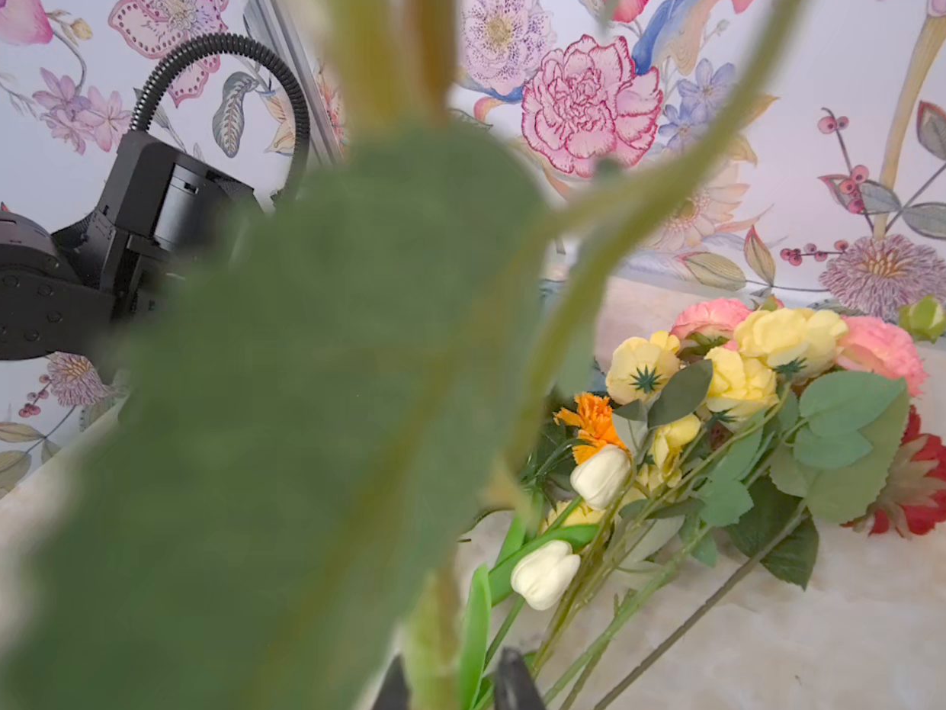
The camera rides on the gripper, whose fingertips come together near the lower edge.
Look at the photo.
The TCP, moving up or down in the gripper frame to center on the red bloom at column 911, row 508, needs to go 0.122 metres down.
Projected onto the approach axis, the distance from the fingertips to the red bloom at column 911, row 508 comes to 0.207 metres.
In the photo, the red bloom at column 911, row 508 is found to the right of the gripper.
